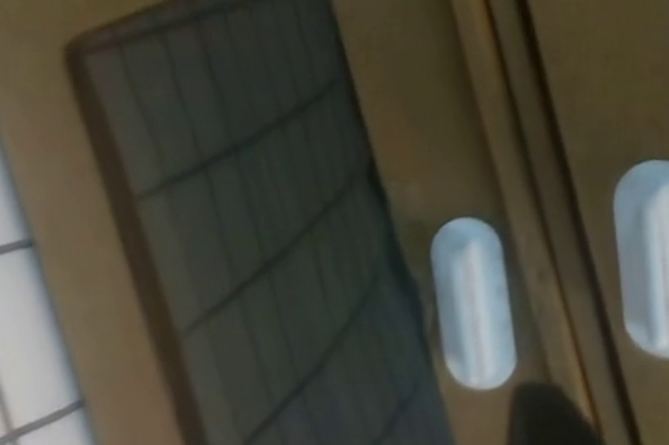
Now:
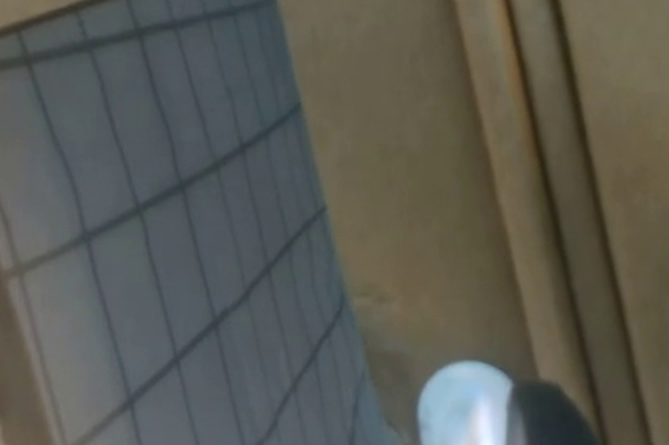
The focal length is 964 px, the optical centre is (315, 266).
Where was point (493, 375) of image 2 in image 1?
[479, 224]
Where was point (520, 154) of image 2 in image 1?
[491, 74]
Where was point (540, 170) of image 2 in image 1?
[504, 84]
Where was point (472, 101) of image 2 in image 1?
[459, 42]
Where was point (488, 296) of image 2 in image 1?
[475, 172]
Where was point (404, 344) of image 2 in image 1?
[420, 210]
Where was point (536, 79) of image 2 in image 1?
[500, 25]
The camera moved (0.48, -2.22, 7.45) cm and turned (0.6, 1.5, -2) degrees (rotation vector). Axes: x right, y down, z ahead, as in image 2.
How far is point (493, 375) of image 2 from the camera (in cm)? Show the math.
Same point in image 1: (479, 224)
Lens distortion: small
Without the rotation = (479, 224) rotated by (-0.6, -1.5, 2) degrees = (454, 240)
Parallax in y = 240 - 375 = -135 px
Pixels from centre = 240 - 266 = -26 px
Depth = (focal length * move down - pixels from centre * move ahead) / parallax = (964 * (-2.22) - (-26) * 7.45) / (-135) = (-2140.08 - (-193.7)) / (-135) = -1946.38 / (-135) = 14.4 cm
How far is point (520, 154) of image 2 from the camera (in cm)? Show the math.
Same point in image 1: (491, 74)
Lens distortion: small
Without the rotation = (491, 74) rotated by (-0.6, -1.5, 2) degrees = (471, 91)
Parallax in y = 91 - 154 = -63 px
Pixels from centre = 91 - 266 = -175 px
Depth = (focal length * move down - pixels from centre * move ahead) / parallax = (964 * (-2.22) - (-175) * 7.45) / (-63) = (-2140.08 - (-1303.75)) / (-63) = -836.33 / (-63) = 13.3 cm
